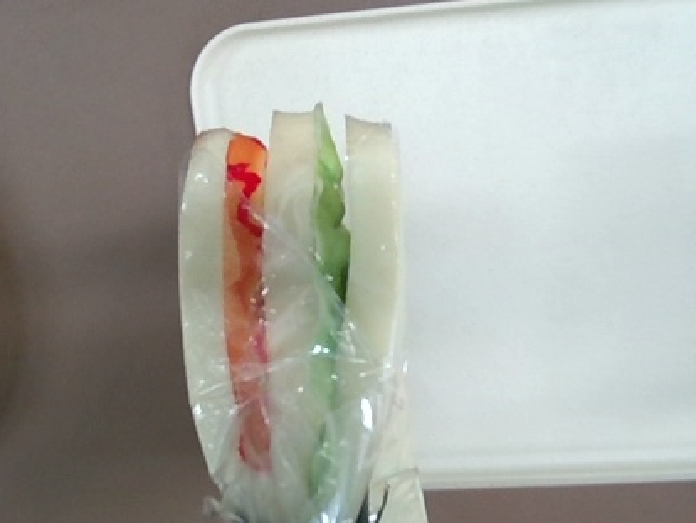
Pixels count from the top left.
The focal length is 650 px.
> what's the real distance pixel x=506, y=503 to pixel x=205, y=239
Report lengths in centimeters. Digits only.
31.3
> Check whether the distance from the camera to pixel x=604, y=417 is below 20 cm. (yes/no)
no
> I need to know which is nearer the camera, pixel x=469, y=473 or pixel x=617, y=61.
pixel x=617, y=61
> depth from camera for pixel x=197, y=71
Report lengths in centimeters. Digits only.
33.7
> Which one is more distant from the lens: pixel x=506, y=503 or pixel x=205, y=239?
pixel x=506, y=503
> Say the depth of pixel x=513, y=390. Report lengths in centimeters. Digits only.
36.8
